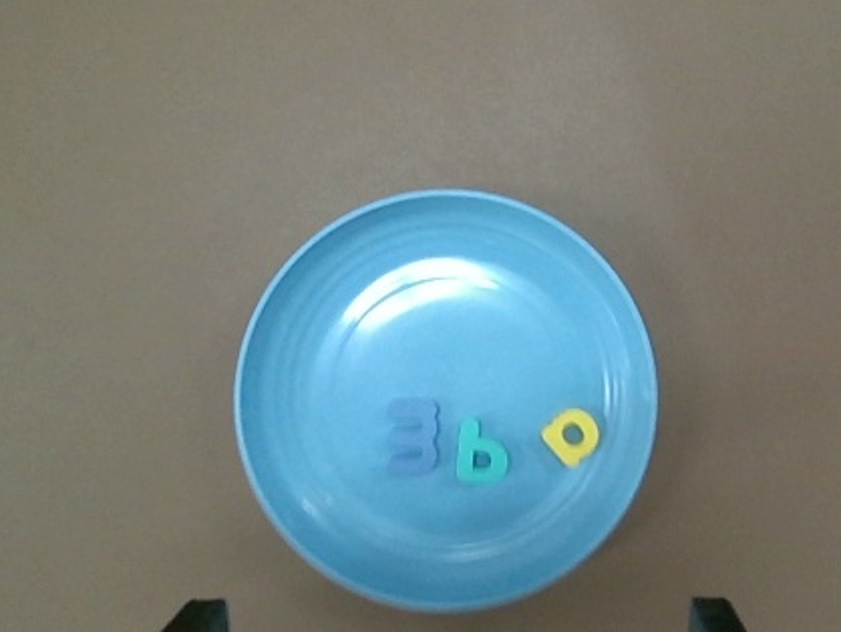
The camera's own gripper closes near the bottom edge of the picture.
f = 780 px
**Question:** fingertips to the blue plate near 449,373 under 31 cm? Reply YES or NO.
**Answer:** YES

